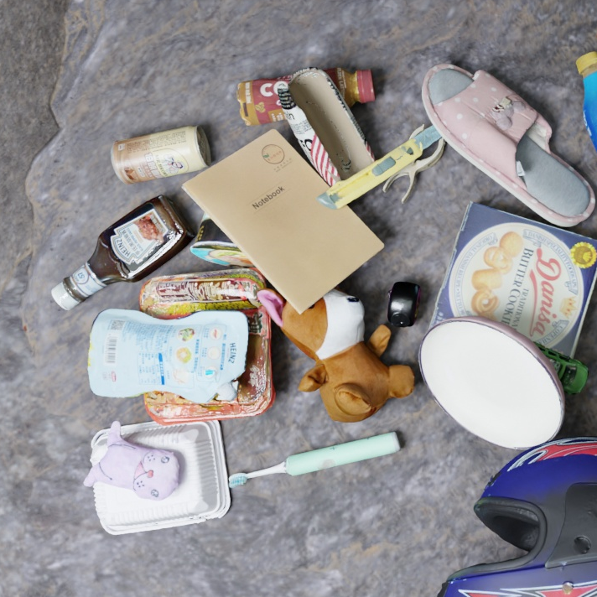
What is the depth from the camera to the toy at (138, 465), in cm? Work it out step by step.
Opposite edges: (103, 454), (178, 487)
True span across the line of sight ≈ 9.8 cm
Span in pixels = √((178 - 103)² + (487 - 454)²) = 82 px
Focal length ≈ 770 px
Distance = focal length × true span / span in pixels = 770 × 9.8 / 82 = 92.0 cm
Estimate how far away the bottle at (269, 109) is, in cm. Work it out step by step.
Opposite edges: (238, 103), (373, 83)
True span across the line of sight ≈ 17.8 cm
Span in pixels = √((373 - 238)² + (103 - 83)²) = 136 px
Distance = focal length × true span / span in pixels = 770 × 17.8 / 136 = 100.8 cm
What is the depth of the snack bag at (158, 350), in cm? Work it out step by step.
Opposite edges: (88, 355), (246, 357)
True span across the line of sight ≈ 18.9 cm
Span in pixels = √((246 - 88)² + (357 - 355)²) = 158 px
Distance = focal length × true span / span in pixels = 770 × 18.9 / 158 = 92.1 cm
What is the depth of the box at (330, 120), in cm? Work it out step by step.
Opposite edges: (295, 72), (350, 177)
True span across the line of sight ≈ 14.8 cm
Span in pixels = √((350 - 295)² + (177 - 72)²) = 119 px
Distance = focal length × true span / span in pixels = 770 × 14.8 / 119 = 95.8 cm
